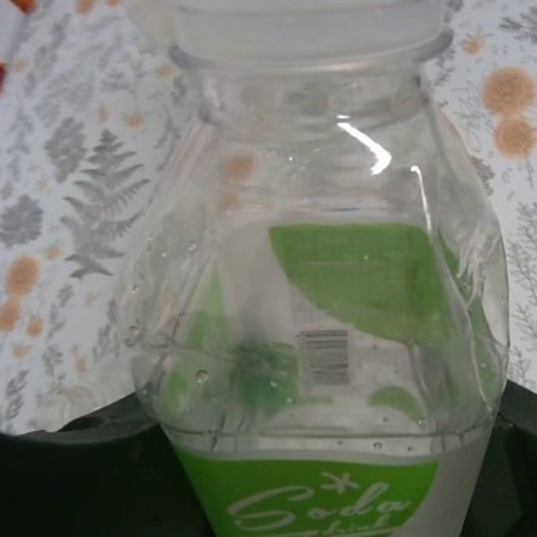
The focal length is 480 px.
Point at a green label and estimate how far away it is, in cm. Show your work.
Location: (275, 512)
Opposite edges: (203, 506), (410, 517)
Size in pixels = √((410 − 203)² + (517 − 506)²) = 207 px
Physical size ≈ 3.3 cm
Distance = focal length × physical size ÷ size in pixels = 480 × 3.3 ÷ 207 = 7.7 cm
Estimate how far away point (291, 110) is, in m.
0.325
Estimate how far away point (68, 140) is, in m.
0.499
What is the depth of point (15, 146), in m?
0.520
